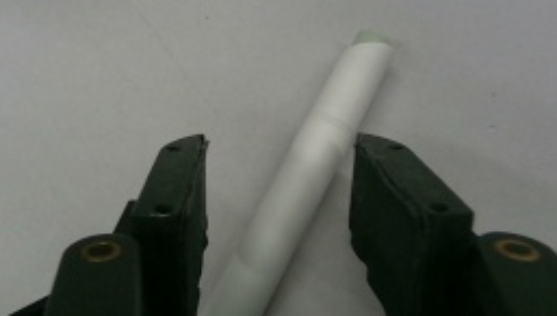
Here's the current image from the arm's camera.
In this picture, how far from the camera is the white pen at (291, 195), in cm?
12.3 centimeters

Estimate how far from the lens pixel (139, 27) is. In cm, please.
14.4 centimeters

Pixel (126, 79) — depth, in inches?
5.4 inches

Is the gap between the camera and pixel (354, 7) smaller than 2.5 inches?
No

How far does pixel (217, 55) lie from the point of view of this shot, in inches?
5.5 inches

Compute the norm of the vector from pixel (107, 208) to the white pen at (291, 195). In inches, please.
2.0 inches

